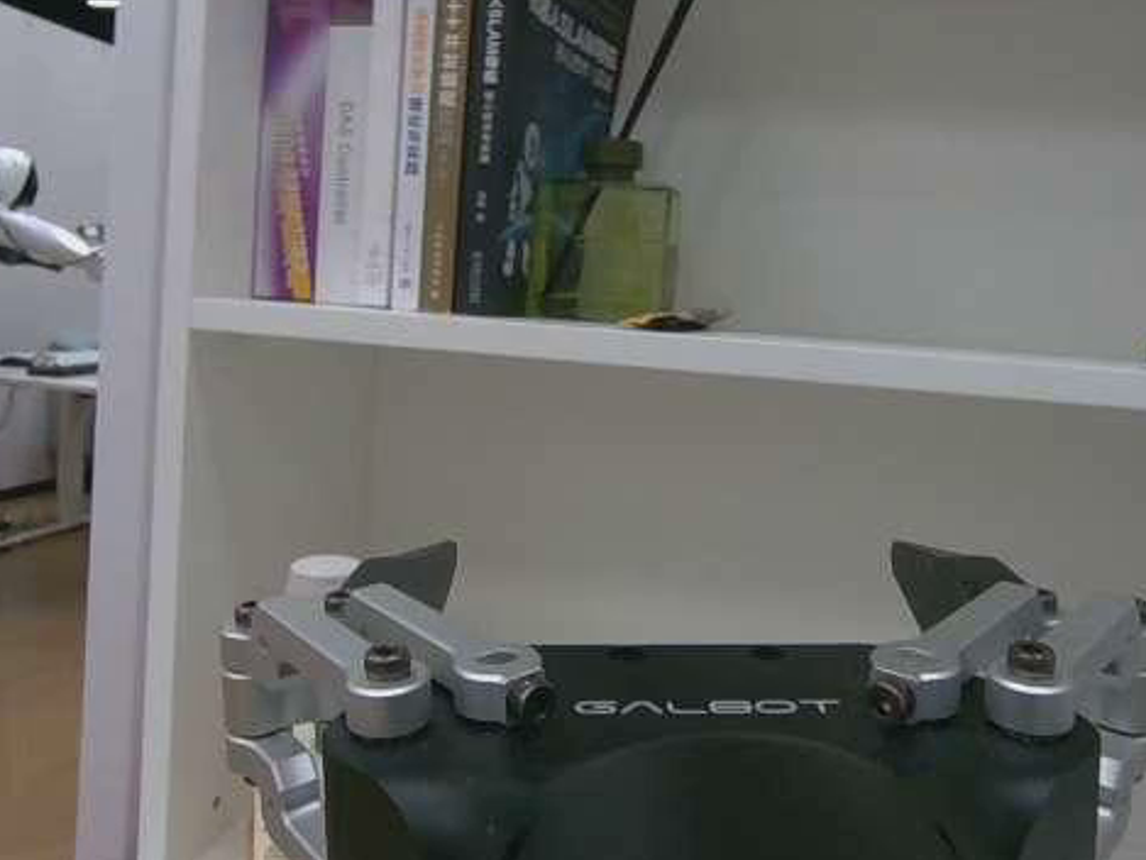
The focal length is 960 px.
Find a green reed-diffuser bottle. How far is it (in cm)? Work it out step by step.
Pixel: (604, 265)
Edges: (536, 227), (675, 232)
Size in the image = √((675 − 536)² + (232 − 227)²) = 139 px
True size ≈ 8.9 cm
Distance = focal length × true size ÷ size in the image = 960 × 8.9 ÷ 139 = 61.5 cm
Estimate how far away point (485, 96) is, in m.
0.554
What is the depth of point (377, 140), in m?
0.568
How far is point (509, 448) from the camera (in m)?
0.752
